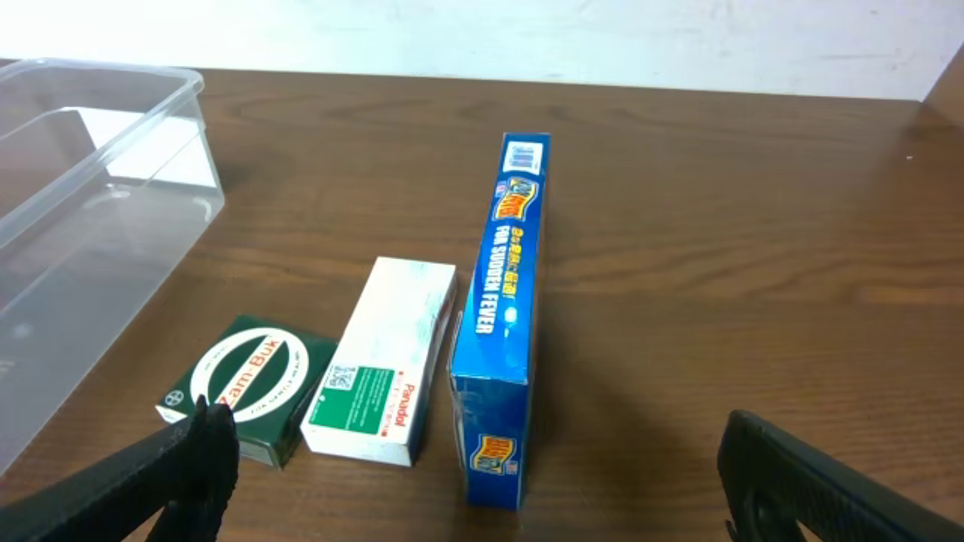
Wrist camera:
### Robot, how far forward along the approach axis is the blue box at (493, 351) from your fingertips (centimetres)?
6.5 cm

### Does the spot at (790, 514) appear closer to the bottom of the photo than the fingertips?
yes

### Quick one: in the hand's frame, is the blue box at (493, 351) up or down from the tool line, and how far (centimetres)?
down 2.2 cm

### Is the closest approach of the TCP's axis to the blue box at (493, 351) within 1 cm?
no

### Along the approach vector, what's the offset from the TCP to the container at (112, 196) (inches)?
7.0 in

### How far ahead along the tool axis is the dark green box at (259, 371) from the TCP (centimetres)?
12.8 cm

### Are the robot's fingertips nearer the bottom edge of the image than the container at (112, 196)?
yes

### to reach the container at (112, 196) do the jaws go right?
no

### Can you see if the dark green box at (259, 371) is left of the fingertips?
yes

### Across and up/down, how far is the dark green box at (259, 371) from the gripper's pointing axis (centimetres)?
left 11.0 cm / down 7.7 cm

